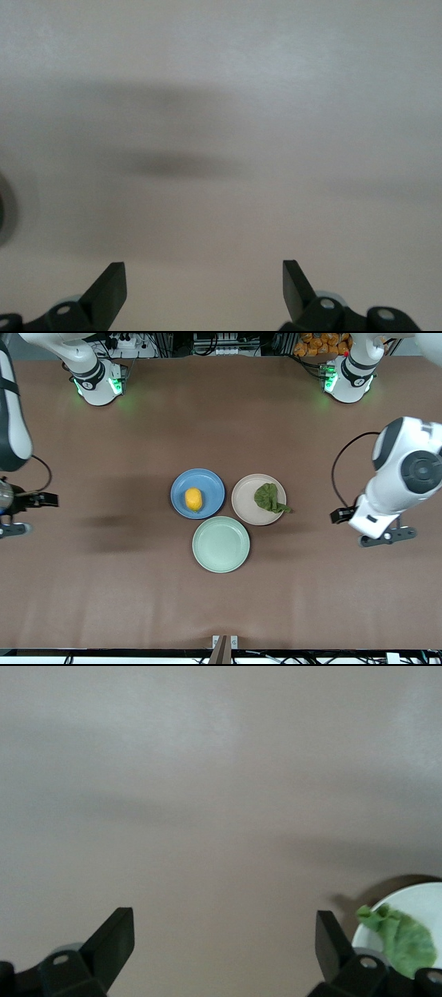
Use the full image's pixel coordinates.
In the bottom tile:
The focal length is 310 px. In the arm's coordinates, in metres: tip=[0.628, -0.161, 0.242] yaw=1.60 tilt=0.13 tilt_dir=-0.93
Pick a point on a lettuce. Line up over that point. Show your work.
Lettuce: at (403, 938)
Spot straight below the gripper: (256, 825)
Error right in the picture ≈ 0.191 m
Error up in the picture ≈ -0.147 m
Picture right, in the arm's axes = (cos(yaw), sin(yaw)) = (cos(1.60), sin(1.60)) = (-0.029, 1.000)
Picture up, in the arm's axes = (-sin(yaw), cos(yaw)) = (-1.000, -0.029)
Move = error right × picture right + error up × picture up = 0.191 × (-0.029, 1.000) + (-0.147) × (-1.000, -0.029) = (0.141, 0.195) m
Goal = tip + move = (0.628, -0.161) + (0.141, 0.195) = (0.769, 0.034) m
Length of the move = √(0.141² + 0.195²) = 0.241 m
Lined up to begin with (within 0.02 m)? 0.241 ≥ 0.02, so no
